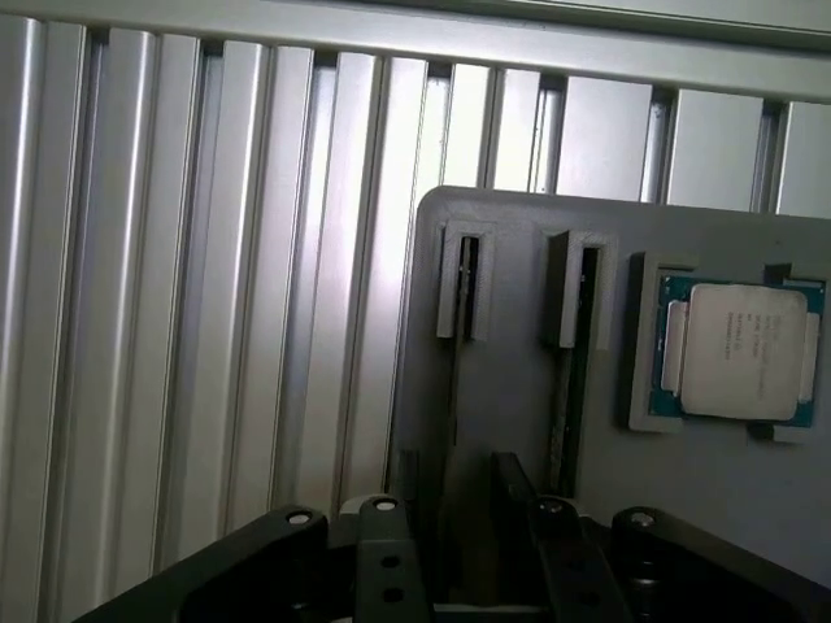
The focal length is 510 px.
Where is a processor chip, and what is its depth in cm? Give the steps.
Pixel: (739, 351)
Endpoints: (656, 343), (816, 356)
Apparent size = √((816 - 656)² + (356 - 343)²) = 161 px
Actual size ≈ 5.2 cm
Depth = focal length · actual size / apparent size = 510 · 5.2 / 161 = 16.5 cm
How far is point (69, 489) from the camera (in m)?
0.184
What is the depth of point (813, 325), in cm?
16.1
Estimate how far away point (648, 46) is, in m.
0.179
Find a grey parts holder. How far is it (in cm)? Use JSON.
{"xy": [521, 247], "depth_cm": 17.3}
